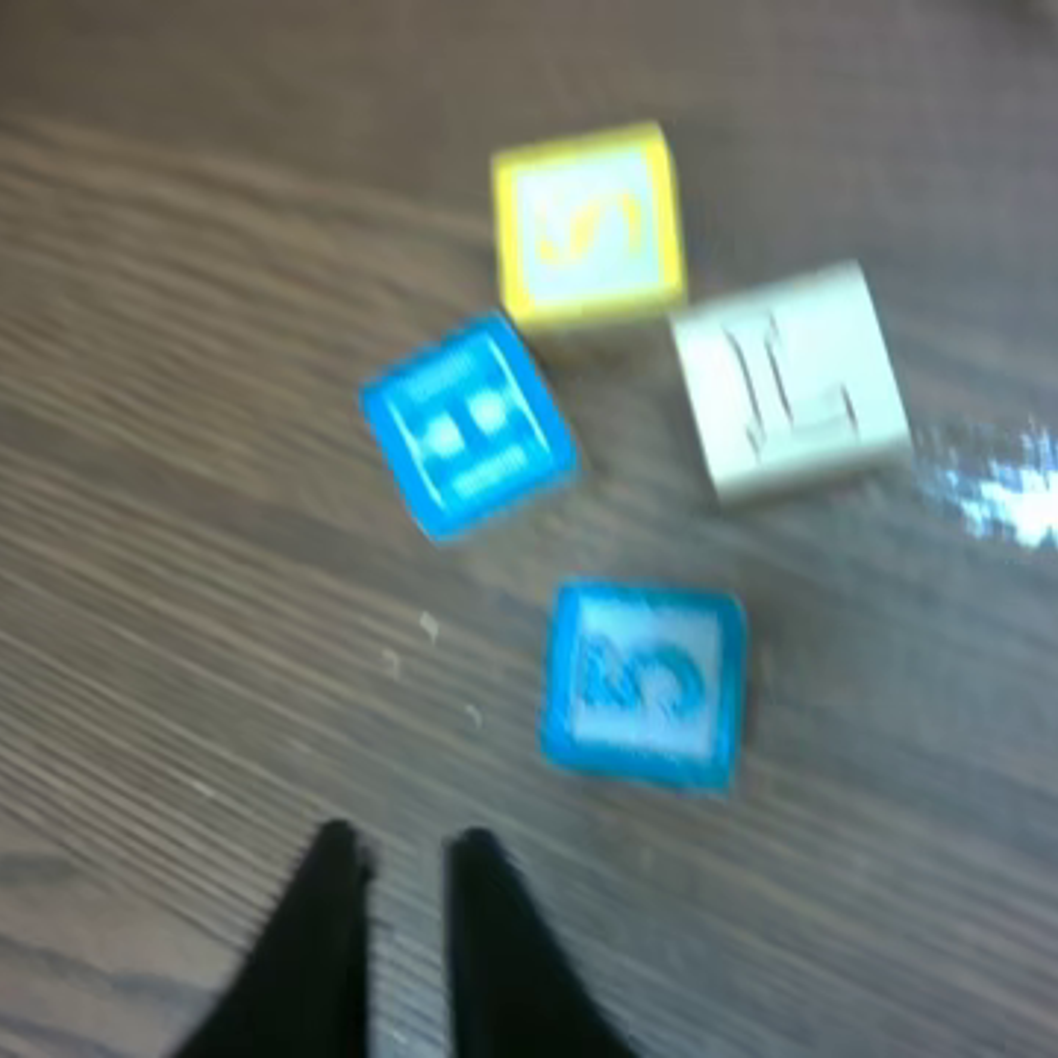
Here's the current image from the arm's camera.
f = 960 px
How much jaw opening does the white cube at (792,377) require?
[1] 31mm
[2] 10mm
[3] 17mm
1
